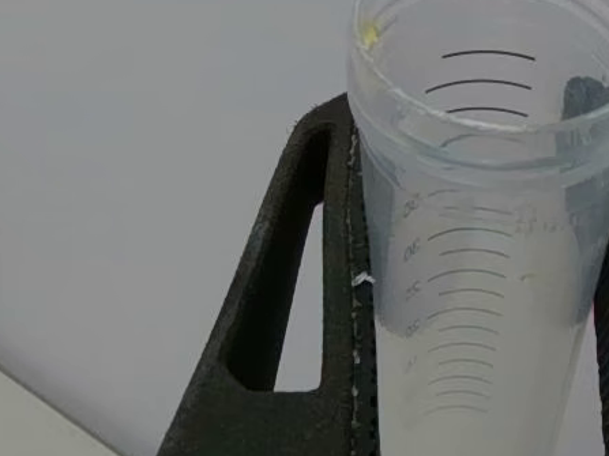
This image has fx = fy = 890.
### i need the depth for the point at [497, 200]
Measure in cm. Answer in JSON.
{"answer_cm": 13.2}

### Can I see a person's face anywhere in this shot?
No, there's no face.

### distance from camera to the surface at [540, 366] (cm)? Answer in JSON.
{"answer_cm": 16.1}

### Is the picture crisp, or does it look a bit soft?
A bit soft and blurry.

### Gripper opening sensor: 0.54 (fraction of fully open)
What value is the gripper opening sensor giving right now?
The gripper opening sensor reads 0.54 as a fraction of fully open.

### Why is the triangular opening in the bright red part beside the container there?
The part with the triangular opening is black, not bright red, and the photo doesn't show why the opening is there.

